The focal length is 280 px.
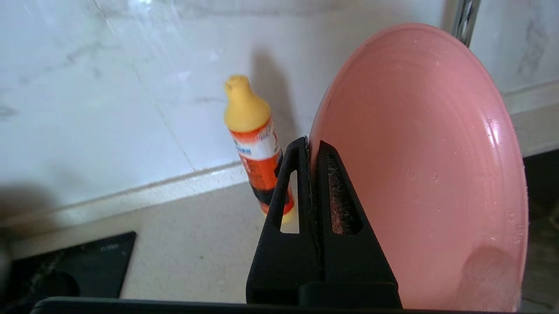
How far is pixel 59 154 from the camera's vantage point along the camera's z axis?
0.472 meters

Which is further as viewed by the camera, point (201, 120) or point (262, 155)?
point (201, 120)

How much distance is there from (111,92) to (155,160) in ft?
0.444

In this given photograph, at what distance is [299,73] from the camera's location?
0.451m

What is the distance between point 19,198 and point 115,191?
16.3 cm

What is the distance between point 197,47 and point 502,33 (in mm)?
485

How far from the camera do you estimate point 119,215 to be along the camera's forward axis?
555 mm

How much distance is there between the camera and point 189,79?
17.17 inches

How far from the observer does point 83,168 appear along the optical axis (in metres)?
0.494

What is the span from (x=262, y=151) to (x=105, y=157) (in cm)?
31.4

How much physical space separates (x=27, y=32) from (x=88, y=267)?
0.362m

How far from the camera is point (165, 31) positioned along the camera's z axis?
1.286 feet

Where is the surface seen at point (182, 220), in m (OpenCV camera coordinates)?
(-0.172, 0.107, 0.501)

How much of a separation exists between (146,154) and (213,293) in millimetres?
268

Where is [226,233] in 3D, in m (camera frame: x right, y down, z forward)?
(-0.085, 0.117, 0.453)

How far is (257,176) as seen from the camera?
36.9 centimetres

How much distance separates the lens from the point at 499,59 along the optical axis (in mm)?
482

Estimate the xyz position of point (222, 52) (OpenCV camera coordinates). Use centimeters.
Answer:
(-8.6, -16.0, 42.1)

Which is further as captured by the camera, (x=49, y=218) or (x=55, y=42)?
(x=49, y=218)

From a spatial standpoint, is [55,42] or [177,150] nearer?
[55,42]

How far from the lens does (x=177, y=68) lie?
1.390 feet
